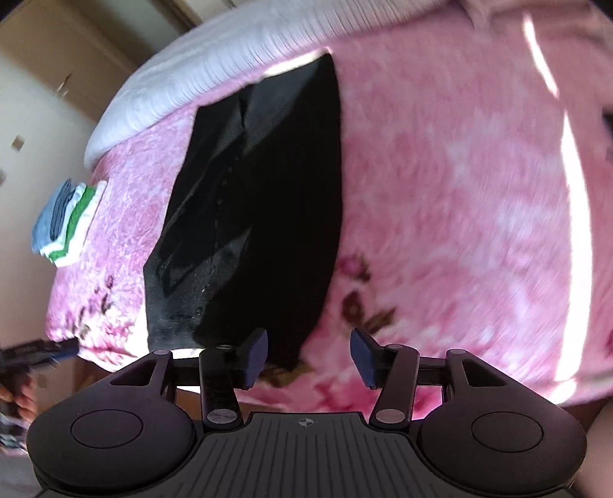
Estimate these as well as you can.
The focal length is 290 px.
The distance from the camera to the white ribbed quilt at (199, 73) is 68.4cm.
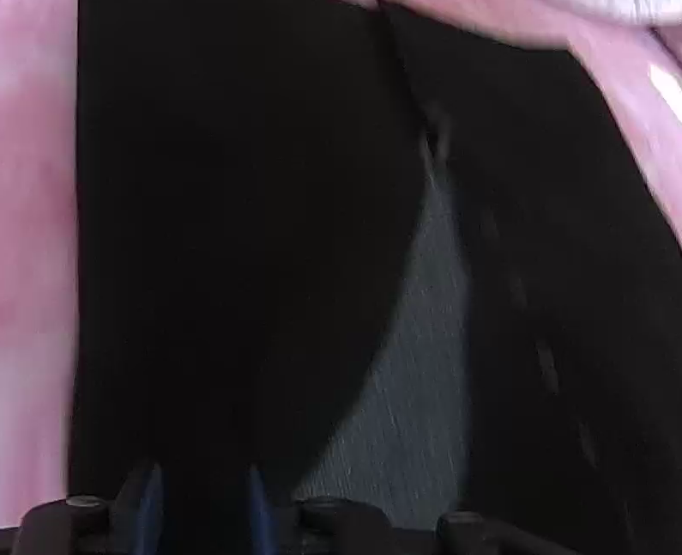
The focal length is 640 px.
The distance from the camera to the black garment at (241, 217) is 24.7cm.
